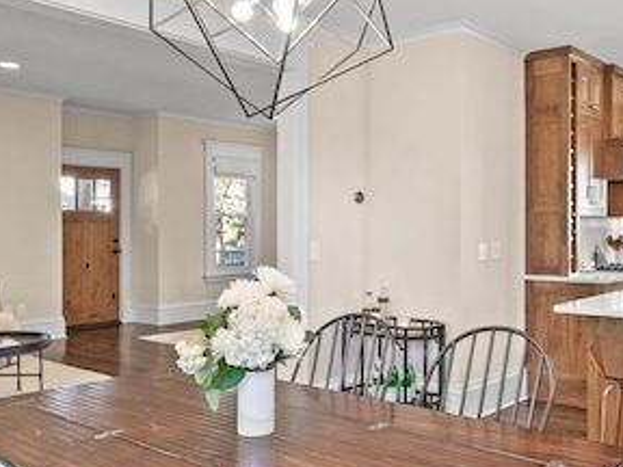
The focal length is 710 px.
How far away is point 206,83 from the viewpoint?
7.25 metres

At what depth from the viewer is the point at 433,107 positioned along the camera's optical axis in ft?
15.4

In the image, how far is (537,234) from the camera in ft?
17.2

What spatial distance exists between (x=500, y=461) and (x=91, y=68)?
19.3ft

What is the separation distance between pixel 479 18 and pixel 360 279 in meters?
1.92

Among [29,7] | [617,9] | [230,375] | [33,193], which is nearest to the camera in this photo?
[230,375]

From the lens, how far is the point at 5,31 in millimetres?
5474

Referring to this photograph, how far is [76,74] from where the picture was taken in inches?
274

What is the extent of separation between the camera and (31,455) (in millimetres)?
1863

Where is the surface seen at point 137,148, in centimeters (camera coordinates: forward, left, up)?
(941, 218, 109)

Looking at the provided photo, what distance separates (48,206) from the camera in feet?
26.7

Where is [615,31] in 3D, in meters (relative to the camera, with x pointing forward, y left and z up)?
(4.69, -2.09, 1.39)

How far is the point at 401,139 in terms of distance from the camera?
4.87 meters

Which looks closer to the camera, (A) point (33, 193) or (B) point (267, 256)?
(A) point (33, 193)

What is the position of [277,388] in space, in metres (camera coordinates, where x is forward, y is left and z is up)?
(2.51, 0.11, -0.54)

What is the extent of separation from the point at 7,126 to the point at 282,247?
446 cm

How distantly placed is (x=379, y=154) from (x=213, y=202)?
16.4ft

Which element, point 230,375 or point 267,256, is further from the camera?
point 267,256

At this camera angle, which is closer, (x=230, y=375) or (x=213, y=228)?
(x=230, y=375)

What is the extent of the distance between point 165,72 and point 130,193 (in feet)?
9.97

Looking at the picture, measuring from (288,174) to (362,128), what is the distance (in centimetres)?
73

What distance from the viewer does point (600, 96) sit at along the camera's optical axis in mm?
5606

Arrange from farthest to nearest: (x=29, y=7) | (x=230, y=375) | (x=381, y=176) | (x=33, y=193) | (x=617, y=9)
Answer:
(x=33, y=193) > (x=381, y=176) > (x=617, y=9) > (x=29, y=7) > (x=230, y=375)
